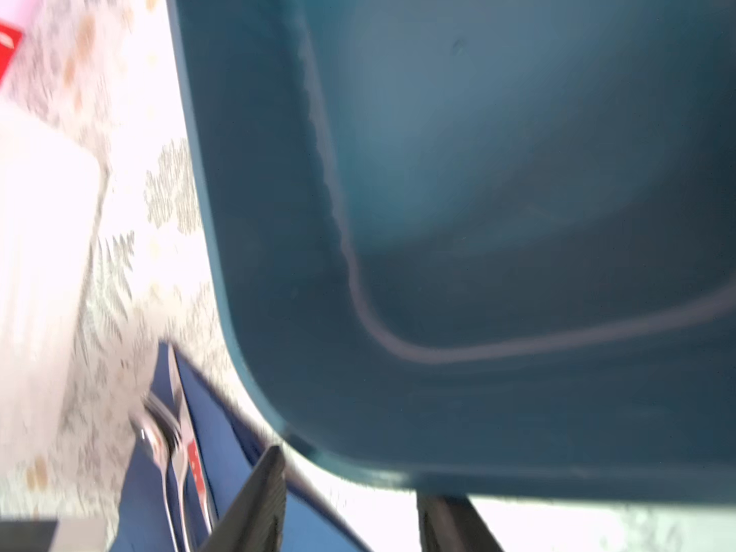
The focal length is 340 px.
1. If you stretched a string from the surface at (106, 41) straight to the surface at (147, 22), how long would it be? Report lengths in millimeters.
67
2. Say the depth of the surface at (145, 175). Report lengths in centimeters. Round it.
25
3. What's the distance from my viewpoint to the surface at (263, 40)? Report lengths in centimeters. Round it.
16
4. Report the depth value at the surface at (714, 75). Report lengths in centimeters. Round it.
10
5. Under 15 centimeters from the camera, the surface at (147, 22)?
no
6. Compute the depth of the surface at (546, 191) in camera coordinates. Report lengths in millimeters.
121
